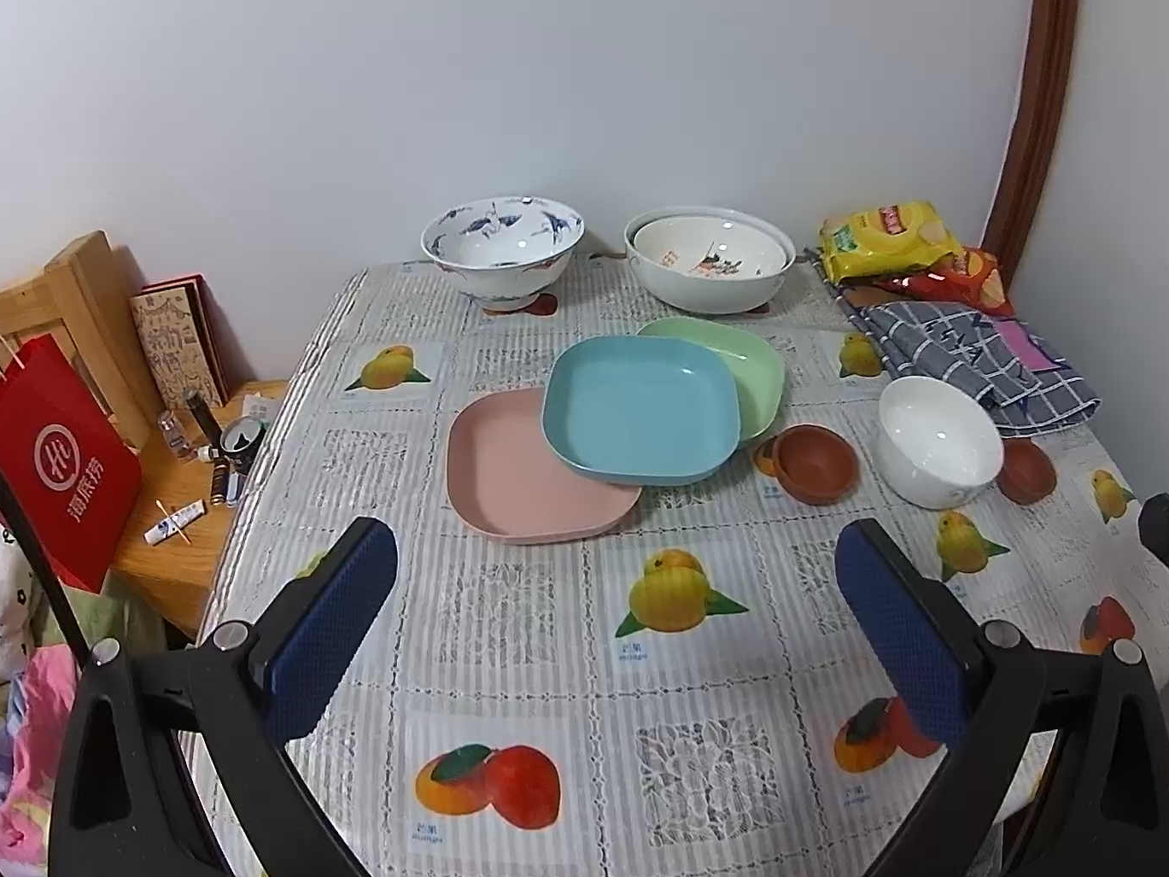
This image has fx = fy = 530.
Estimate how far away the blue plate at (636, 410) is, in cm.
38.6
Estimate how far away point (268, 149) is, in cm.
52.2
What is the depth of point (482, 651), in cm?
28.4
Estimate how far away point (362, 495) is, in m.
0.369
